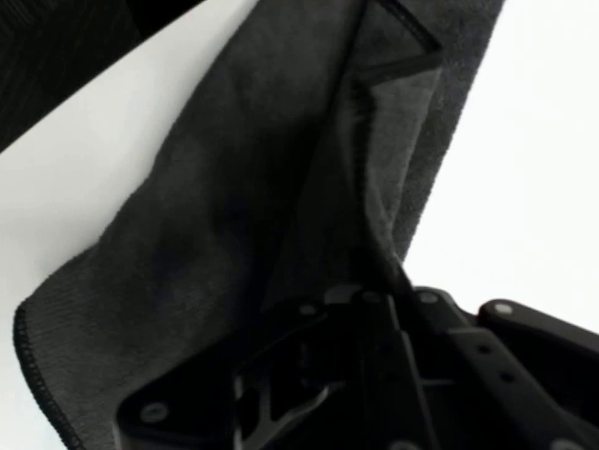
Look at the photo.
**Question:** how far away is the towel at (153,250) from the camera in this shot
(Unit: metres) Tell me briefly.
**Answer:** Maybe 0.206 metres.

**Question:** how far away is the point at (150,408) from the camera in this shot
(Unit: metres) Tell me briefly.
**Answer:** Maybe 0.085 metres.

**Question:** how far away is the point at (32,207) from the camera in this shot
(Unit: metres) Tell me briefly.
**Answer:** Maybe 0.207 metres.

